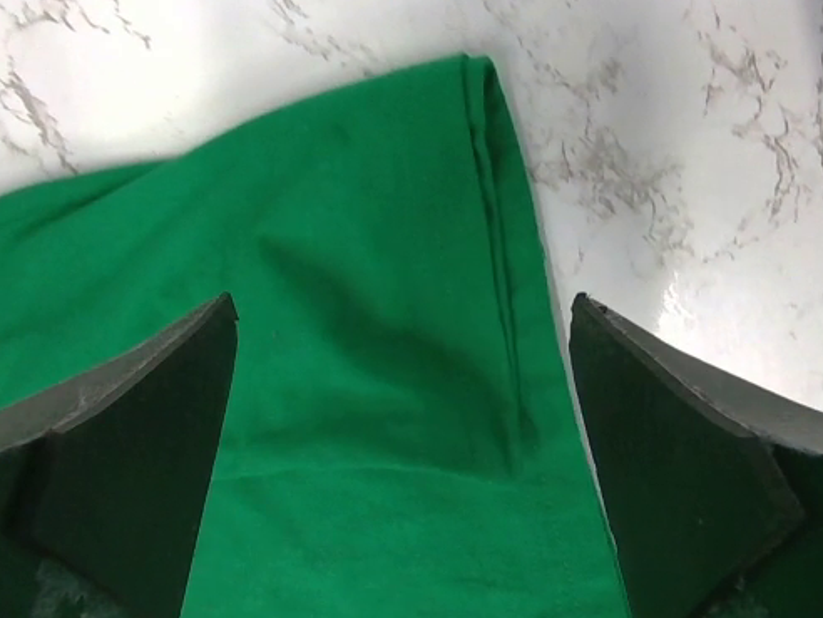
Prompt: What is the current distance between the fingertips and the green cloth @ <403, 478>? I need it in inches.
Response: 3.5 inches from the fingertips.

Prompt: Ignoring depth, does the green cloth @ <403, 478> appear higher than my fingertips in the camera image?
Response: No.

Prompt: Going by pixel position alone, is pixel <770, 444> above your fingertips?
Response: No.

